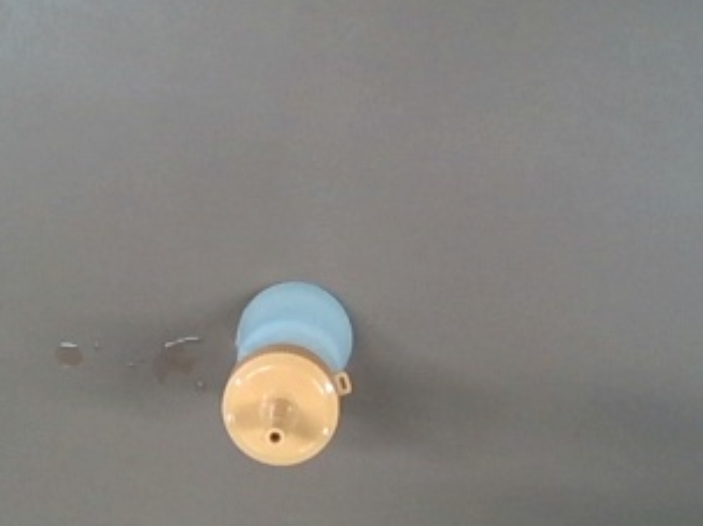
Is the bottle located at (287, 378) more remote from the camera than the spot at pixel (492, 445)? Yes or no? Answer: no
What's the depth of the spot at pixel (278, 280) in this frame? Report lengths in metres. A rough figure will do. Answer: roughly 0.56 m
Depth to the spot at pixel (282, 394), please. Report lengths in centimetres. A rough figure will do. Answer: roughly 40 cm
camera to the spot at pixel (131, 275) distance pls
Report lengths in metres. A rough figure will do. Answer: roughly 0.56 m
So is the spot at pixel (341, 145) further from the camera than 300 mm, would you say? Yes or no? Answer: yes
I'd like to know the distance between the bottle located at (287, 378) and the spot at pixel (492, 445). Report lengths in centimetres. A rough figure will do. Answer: roughly 22 cm
